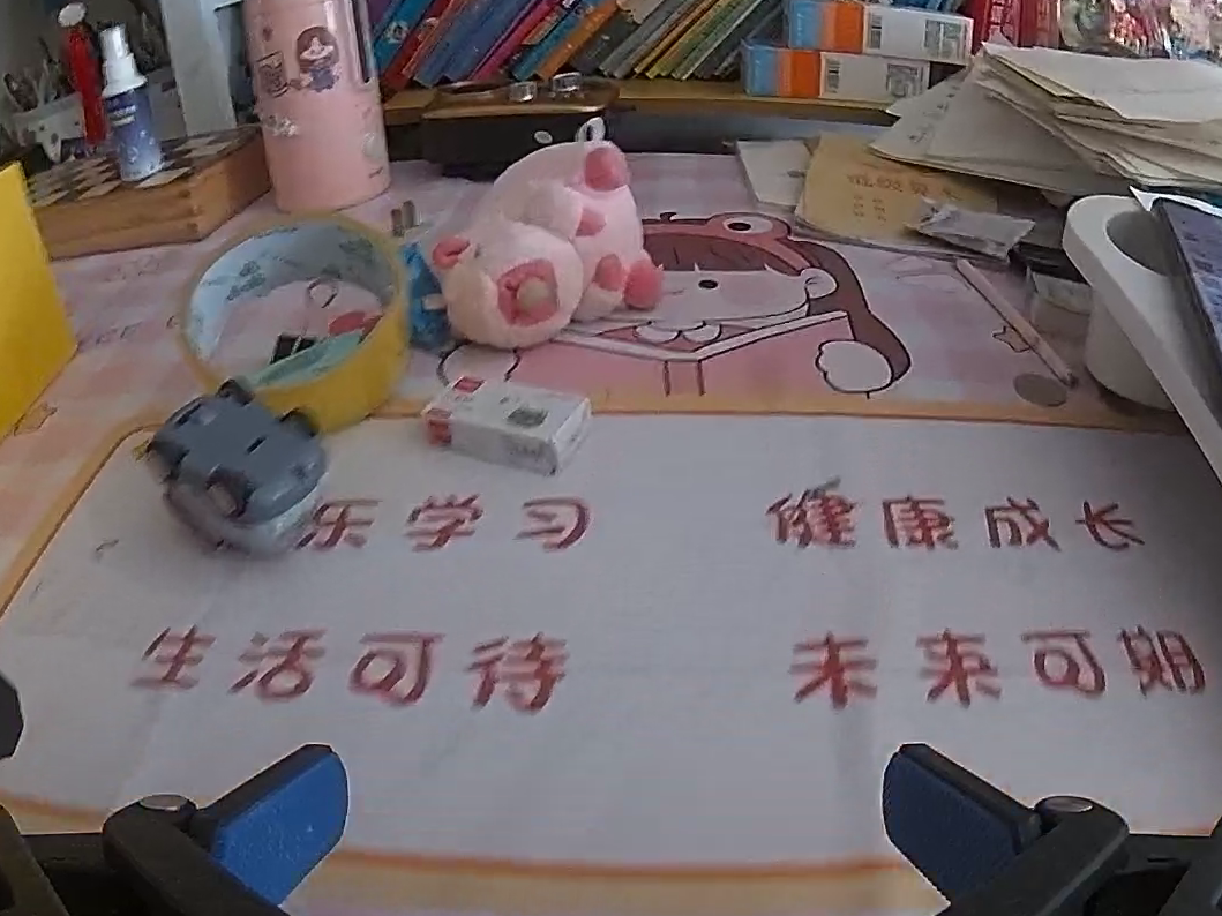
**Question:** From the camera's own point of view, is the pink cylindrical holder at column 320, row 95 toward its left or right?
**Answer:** left

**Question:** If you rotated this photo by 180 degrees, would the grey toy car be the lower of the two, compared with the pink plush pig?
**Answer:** no

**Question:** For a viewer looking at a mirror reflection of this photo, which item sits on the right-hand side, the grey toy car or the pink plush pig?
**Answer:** the grey toy car

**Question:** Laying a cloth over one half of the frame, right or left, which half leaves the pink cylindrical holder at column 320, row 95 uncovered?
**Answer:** right

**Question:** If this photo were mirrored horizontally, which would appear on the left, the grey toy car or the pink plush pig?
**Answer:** the pink plush pig

